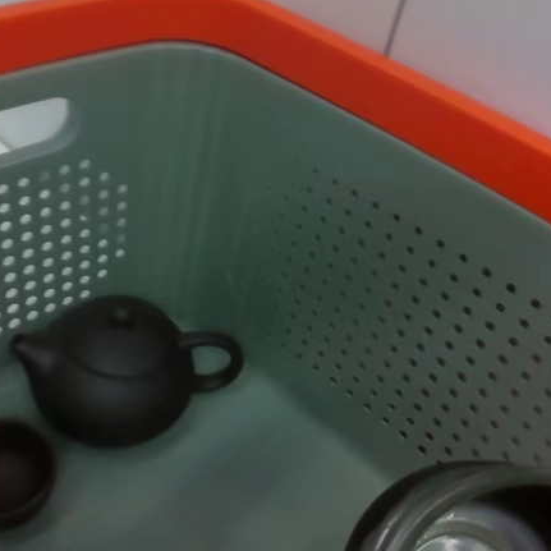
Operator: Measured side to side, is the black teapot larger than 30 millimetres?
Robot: yes
